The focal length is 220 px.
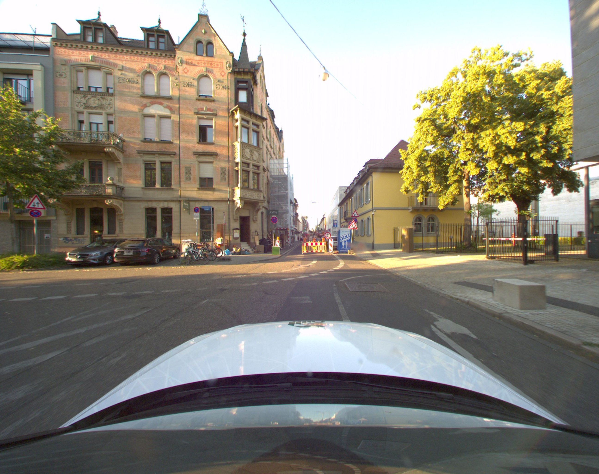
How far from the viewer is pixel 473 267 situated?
9.87m

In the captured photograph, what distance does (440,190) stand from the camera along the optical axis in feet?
60.3

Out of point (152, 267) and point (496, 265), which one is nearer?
point (496, 265)

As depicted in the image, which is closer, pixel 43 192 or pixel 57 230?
pixel 43 192

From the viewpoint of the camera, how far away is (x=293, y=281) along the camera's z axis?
7.41 metres

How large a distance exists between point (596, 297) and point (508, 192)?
1653 cm

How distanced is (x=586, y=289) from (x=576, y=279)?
5.59ft

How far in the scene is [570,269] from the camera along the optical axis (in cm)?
859

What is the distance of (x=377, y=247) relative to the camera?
2202cm

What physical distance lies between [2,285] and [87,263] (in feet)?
13.7

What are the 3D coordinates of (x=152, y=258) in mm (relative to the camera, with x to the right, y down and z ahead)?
(-8142, 1196, 12034)

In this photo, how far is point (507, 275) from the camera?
7981mm

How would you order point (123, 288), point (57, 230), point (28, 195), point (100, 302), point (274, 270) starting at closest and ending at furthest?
point (100, 302)
point (123, 288)
point (274, 270)
point (28, 195)
point (57, 230)

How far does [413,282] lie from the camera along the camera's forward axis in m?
7.68

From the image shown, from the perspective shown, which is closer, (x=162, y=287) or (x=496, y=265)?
(x=162, y=287)

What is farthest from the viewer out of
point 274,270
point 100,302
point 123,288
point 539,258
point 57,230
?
point 57,230

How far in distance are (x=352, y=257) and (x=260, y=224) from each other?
970 centimetres

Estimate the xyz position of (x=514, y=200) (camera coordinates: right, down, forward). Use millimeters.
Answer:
(17473, -2867, 18553)

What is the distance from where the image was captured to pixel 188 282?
7.64 meters

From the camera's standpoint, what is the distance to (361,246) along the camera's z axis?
28.2m

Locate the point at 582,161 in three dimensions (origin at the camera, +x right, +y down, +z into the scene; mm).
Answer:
(6460, -1685, 5186)

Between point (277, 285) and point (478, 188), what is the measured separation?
21709 mm

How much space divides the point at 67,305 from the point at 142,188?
15617 mm
